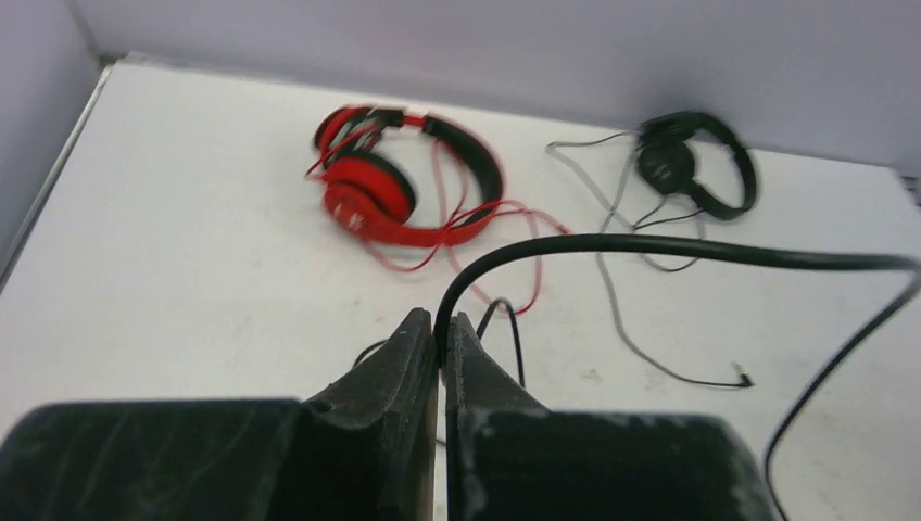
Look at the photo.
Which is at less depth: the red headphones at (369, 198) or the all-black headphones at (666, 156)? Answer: the red headphones
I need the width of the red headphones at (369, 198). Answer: ~187 mm
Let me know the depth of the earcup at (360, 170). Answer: ~421 mm
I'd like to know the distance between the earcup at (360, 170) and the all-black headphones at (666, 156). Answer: ~371 mm
